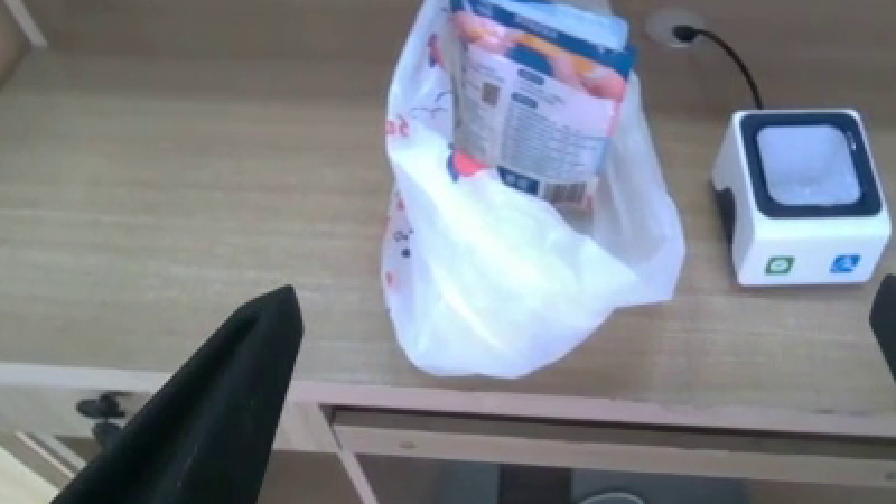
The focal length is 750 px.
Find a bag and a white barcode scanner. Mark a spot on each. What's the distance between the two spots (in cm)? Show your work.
Bag: at (507, 276), depth ≈ 37.8 cm
White barcode scanner: at (800, 200), depth ≈ 46.3 cm
Gap in the image plane ≈ 19.2 cm
Depth gap = 46.3 - 37.8 = 8.5 cm
Total distance = √(gap in the image plane² + depth gap²) = √(19.2² + 8.5²) = 21.0 cm
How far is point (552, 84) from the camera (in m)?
0.459
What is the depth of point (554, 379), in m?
0.452
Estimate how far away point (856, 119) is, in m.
0.488
